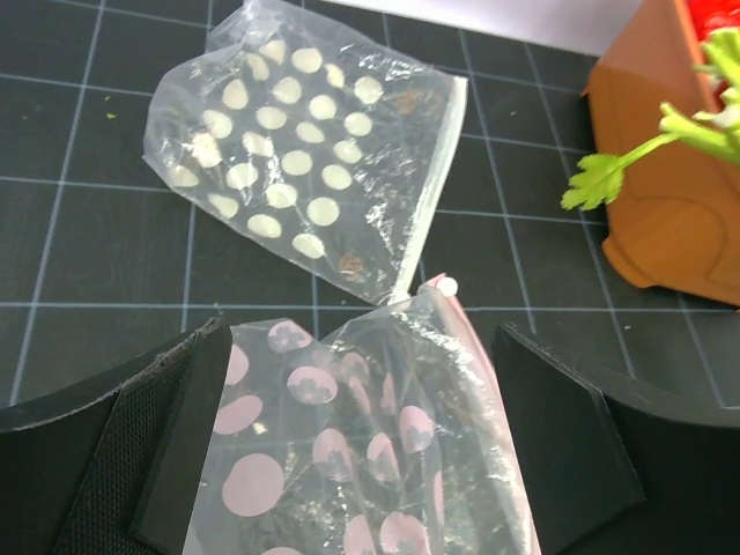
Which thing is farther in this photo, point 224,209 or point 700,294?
point 700,294

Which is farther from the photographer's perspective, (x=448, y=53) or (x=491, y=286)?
(x=448, y=53)

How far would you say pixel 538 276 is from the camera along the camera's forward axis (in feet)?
1.54

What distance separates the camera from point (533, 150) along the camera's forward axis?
0.55m

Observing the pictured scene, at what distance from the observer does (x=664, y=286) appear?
48.2 cm

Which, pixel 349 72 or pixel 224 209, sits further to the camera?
pixel 349 72

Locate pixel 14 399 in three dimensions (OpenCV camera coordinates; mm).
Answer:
(-239, 80, 301)

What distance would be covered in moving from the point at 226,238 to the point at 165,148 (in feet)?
0.32

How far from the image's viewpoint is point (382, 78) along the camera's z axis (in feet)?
1.60

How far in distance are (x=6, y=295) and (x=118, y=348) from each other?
8.8 cm

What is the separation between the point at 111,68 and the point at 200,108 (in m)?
0.10

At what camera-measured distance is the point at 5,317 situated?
31.9cm

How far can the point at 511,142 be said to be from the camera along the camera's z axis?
1.786 ft

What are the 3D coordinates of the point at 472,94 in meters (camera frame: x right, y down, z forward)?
(0.126, -0.231, 0.562)

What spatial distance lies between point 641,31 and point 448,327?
0.44 meters

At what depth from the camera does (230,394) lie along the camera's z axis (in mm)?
320

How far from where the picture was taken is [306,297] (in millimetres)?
390
